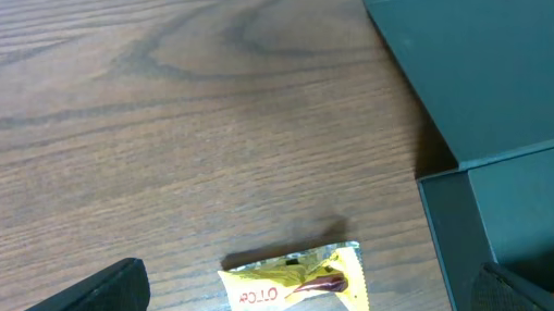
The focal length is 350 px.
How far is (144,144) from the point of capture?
30.8cm

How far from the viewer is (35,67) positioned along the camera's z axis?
32.0 centimetres

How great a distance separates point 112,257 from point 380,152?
0.237 metres

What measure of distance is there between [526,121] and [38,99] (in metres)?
0.383

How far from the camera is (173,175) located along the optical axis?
0.995ft

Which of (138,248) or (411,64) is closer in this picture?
(411,64)

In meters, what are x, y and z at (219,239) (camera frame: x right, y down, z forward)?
(-0.046, 0.069, 0.294)

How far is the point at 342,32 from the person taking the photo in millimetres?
317

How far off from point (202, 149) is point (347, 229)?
139mm

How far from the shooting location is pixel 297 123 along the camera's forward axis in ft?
1.005

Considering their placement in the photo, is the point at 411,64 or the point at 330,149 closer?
the point at 411,64

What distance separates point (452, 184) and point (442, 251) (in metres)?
0.072

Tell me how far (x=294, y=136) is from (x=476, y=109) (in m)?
0.143

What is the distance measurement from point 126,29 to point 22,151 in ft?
0.441

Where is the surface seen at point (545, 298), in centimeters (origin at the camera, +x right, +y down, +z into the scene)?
(5.4, 2.9, 6.7)

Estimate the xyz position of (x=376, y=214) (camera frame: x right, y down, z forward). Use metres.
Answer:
(0.084, 0.050, 0.293)

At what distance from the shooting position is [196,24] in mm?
322

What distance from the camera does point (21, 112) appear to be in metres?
0.315

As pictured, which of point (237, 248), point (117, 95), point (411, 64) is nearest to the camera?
point (411, 64)

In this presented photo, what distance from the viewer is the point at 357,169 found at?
0.299 m

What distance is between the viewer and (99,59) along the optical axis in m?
0.320

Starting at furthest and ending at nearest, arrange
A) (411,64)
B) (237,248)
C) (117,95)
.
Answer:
(117,95)
(237,248)
(411,64)

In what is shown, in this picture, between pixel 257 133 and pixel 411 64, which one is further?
pixel 257 133
